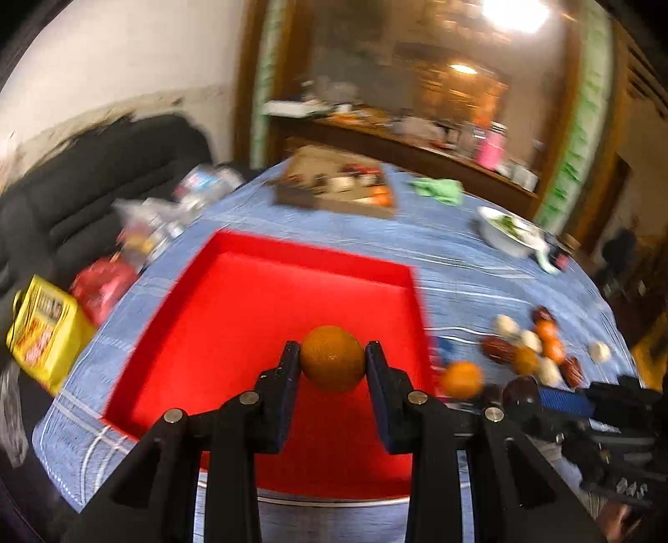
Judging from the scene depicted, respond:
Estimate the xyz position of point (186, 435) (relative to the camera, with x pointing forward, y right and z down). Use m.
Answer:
(0.060, -0.046, 0.048)

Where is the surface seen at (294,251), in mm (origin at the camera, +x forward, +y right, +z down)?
(275, -42, -33)

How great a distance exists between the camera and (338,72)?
0.92 m

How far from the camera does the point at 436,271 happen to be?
335mm

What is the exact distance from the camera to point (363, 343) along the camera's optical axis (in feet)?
0.76

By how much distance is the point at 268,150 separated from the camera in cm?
114.2

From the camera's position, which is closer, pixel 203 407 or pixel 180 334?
pixel 203 407

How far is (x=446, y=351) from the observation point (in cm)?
23.7

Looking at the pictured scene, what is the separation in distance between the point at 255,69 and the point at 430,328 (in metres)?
1.46

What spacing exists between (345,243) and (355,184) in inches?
9.50

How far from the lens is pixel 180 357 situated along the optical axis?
180 mm

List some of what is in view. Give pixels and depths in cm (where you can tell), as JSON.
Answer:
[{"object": "green cloth", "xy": [438, 190], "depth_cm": 57.8}, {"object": "white bowl", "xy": [506, 231], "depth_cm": 41.6}, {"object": "red tray", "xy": [233, 318], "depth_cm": 22.3}, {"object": "yellow packet", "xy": [44, 329]}]

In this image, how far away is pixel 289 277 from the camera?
27.9cm

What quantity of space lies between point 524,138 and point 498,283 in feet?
2.93

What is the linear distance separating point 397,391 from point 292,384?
0.04 meters

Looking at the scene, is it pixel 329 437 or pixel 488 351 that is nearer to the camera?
pixel 329 437

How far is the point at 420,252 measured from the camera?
0.38 m

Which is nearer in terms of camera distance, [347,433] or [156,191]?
[347,433]
